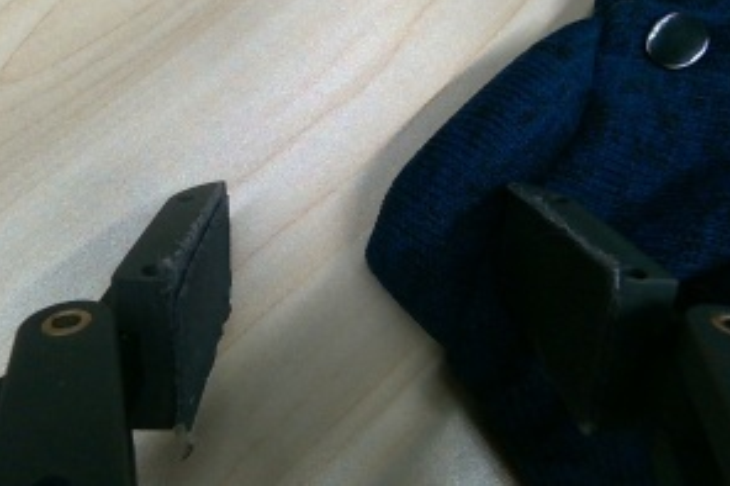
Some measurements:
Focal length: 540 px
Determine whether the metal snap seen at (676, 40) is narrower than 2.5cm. Yes
